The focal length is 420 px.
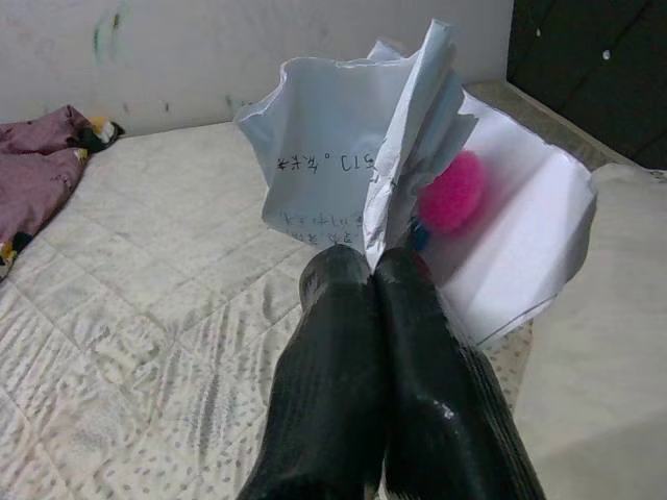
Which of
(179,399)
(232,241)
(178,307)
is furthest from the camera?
(232,241)

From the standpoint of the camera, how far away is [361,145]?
0.114m

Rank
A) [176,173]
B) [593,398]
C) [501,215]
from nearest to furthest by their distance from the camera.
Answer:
[501,215] → [593,398] → [176,173]

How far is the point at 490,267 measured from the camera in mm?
103

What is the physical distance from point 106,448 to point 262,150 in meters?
0.508

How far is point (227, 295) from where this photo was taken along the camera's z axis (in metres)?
0.661

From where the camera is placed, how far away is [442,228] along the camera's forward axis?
11.7 cm

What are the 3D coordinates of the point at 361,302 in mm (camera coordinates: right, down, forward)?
(4, 9, 70)

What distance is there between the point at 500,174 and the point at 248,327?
0.536 meters

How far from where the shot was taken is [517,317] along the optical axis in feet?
0.308

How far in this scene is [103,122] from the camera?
122.6cm

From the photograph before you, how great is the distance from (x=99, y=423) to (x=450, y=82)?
0.572 meters

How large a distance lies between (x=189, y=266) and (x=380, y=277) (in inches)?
27.40

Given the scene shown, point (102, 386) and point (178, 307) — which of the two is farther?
point (178, 307)

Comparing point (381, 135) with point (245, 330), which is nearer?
point (381, 135)

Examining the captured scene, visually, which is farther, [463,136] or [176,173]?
[176,173]

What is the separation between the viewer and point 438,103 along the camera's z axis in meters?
0.104

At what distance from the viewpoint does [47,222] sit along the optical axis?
91.6 centimetres

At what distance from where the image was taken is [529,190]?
0.102 meters

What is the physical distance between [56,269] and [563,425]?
0.826 m

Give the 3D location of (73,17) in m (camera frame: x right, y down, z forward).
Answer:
(-0.679, -0.595, 1.100)

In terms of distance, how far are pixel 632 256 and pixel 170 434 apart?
53.1 cm

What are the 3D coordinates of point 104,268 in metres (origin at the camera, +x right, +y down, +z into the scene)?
(-0.413, 0.040, 0.759)
